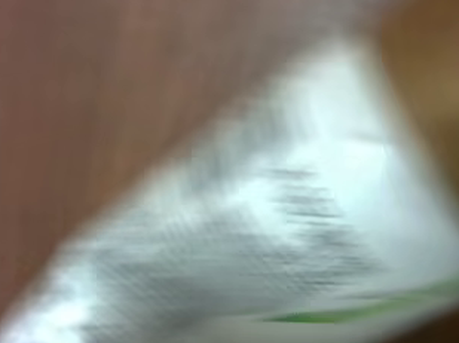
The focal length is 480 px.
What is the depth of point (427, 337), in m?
0.124
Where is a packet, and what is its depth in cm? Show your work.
Position in the image: (242, 265)
Endpoints: (229, 111), (383, 342)
Apparent size = √((383 - 229)² + (342 - 111)²) = 278 px
Actual size ≈ 7.4 cm
Depth = focal length · actual size / apparent size = 480 · 7.4 / 278 = 12.8 cm
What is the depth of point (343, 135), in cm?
11.9
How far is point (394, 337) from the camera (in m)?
0.127
